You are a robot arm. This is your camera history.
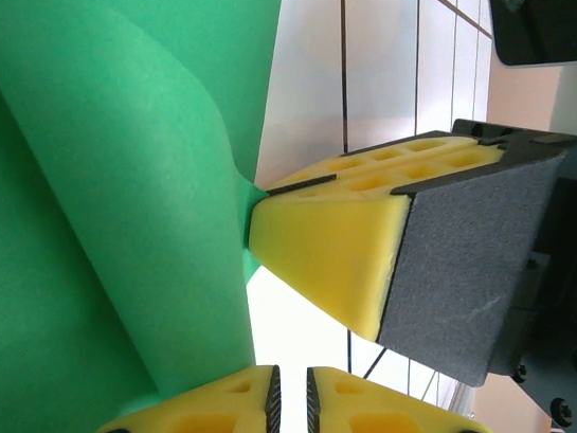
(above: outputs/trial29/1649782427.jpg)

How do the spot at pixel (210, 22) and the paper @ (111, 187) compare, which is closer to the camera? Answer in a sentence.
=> The nearer to the camera, of the spot at pixel (210, 22) and the paper @ (111, 187), is the paper @ (111, 187).
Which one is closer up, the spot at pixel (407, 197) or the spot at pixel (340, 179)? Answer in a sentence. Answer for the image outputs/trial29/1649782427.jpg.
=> Comparing the spot at pixel (407, 197) with the spot at pixel (340, 179), the nearer to the camera is the spot at pixel (407, 197).
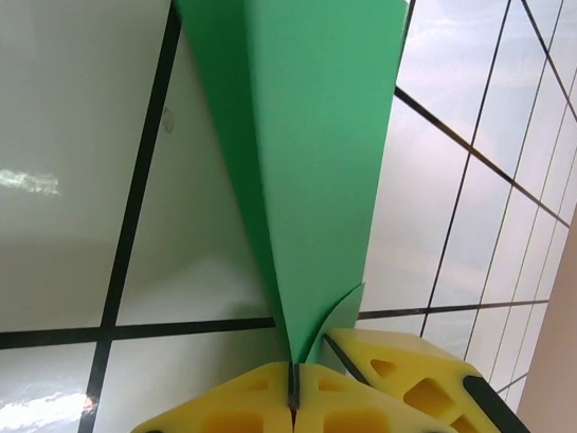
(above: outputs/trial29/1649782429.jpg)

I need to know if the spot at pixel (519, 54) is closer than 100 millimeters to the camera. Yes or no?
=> no
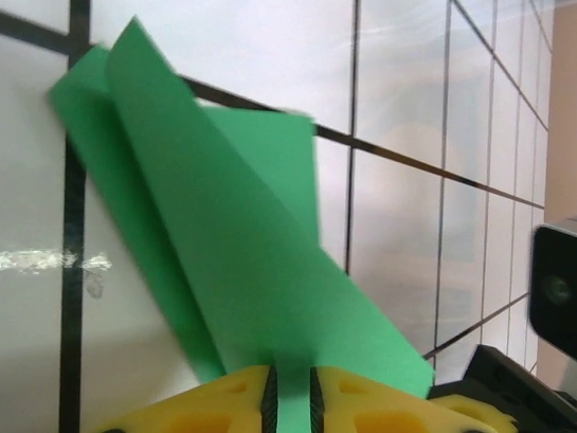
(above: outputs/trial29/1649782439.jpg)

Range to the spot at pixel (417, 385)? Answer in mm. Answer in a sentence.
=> The spot at pixel (417, 385) has a depth from the camera of 119 millimeters.
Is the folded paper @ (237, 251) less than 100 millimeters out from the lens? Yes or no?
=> yes
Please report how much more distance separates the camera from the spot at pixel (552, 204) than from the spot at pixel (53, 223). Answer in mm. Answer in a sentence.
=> The front-to-back separation from the spot at pixel (53, 223) back to the spot at pixel (552, 204) is 511 millimeters.
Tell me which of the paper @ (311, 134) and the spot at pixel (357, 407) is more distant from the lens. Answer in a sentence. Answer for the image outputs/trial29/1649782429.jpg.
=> Of the pair the paper @ (311, 134) and the spot at pixel (357, 407), the one farther out is the paper @ (311, 134).
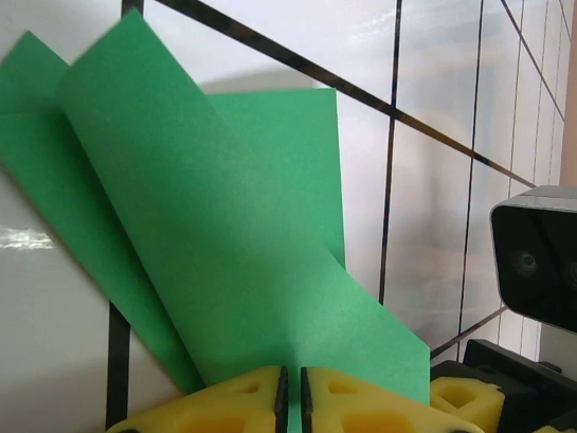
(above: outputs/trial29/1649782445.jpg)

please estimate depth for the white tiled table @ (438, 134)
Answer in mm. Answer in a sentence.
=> The white tiled table @ (438, 134) has a depth from the camera of 185 millimeters.
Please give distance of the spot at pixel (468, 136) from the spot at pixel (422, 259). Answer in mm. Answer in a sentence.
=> Between the spot at pixel (468, 136) and the spot at pixel (422, 259), the distance is 82 millimeters.
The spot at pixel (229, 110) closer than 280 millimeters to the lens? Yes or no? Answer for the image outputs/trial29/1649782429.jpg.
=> yes
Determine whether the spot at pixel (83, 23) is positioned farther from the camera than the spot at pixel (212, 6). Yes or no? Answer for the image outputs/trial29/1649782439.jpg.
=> no
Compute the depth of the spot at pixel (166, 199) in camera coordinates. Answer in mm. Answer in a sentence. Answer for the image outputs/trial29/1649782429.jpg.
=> The spot at pixel (166, 199) is at a depth of 110 millimeters.
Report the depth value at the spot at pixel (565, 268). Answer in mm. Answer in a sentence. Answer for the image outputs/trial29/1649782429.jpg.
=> The estimated depth of the spot at pixel (565, 268) from the camera is 582 millimeters.
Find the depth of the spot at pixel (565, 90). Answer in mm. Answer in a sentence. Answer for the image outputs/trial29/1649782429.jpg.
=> The depth of the spot at pixel (565, 90) is 383 millimeters.
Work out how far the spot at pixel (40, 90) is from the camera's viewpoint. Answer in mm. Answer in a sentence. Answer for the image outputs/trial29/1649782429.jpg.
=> The camera sees the spot at pixel (40, 90) at a depth of 85 millimeters.
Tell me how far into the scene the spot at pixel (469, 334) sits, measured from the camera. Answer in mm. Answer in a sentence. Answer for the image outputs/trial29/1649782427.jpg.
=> In camera coordinates, the spot at pixel (469, 334) has a depth of 98 millimeters.
